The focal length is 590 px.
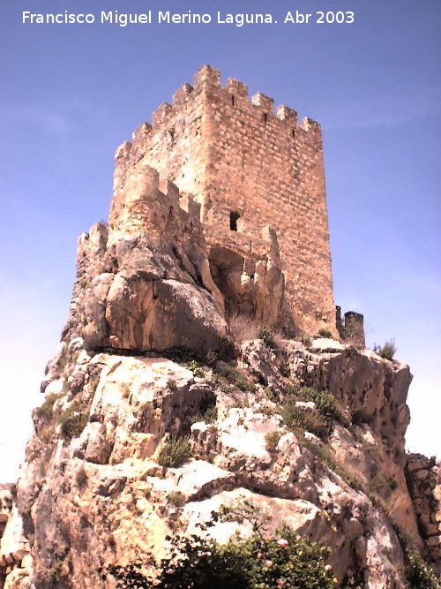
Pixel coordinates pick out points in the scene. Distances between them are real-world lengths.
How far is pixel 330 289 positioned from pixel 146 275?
816cm

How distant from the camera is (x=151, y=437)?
1038 centimetres

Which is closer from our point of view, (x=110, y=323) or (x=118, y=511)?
(x=118, y=511)

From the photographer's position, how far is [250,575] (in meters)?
7.57

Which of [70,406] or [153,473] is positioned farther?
[70,406]

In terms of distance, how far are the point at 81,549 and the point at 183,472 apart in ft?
7.30

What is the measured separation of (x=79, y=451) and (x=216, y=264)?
253 inches

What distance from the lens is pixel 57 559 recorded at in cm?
1083

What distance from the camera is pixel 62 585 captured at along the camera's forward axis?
10625 mm

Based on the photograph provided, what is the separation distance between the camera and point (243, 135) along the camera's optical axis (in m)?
18.1

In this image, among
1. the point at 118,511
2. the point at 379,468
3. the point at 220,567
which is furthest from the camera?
the point at 379,468

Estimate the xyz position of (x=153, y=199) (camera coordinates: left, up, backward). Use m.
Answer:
(1.54, 2.20, -13.73)

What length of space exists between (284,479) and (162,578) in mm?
2962

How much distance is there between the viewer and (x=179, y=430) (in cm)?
1076

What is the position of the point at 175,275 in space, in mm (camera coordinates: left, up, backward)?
(977, 406, -13031)

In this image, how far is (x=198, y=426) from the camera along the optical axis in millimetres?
10758

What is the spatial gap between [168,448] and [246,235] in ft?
23.7

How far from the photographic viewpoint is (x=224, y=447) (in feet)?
34.2

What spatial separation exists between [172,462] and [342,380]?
6466mm

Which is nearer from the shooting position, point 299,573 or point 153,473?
point 299,573

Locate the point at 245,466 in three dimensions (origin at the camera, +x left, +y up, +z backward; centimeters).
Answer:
(-43, -292, -1009)

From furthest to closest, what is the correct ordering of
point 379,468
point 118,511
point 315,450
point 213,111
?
point 213,111, point 379,468, point 315,450, point 118,511

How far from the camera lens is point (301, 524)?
919cm
